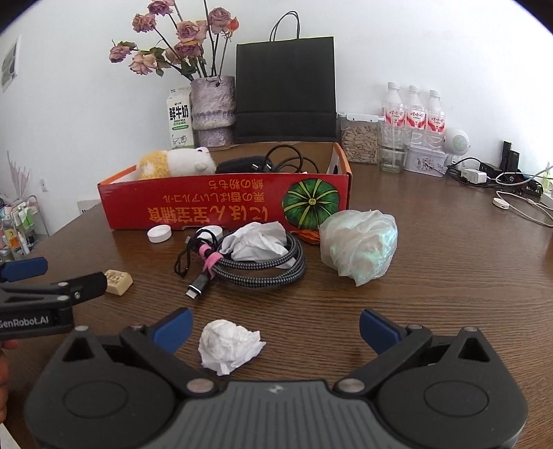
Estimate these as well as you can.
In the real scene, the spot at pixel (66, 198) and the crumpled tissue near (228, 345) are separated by 1479 mm, point to point.
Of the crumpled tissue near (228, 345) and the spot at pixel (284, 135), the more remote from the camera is the spot at pixel (284, 135).
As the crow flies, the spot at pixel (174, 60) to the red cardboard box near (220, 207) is 608 mm.
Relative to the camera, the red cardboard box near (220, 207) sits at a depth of 277 mm.
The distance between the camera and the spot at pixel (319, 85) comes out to 511 mm.
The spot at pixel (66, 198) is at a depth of 1039 mm.
